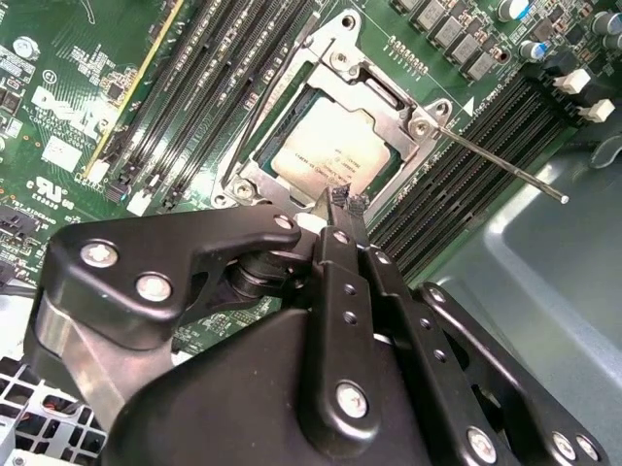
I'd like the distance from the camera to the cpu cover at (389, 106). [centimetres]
Roughly 16.2cm from the viewpoint.
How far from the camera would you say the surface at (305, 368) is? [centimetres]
7.2cm from the camera.
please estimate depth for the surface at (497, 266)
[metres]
0.185m from the camera.
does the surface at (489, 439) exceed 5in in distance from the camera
no
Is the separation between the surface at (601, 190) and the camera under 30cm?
yes
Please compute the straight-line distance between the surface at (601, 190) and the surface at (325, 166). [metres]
Approximately 0.121m.
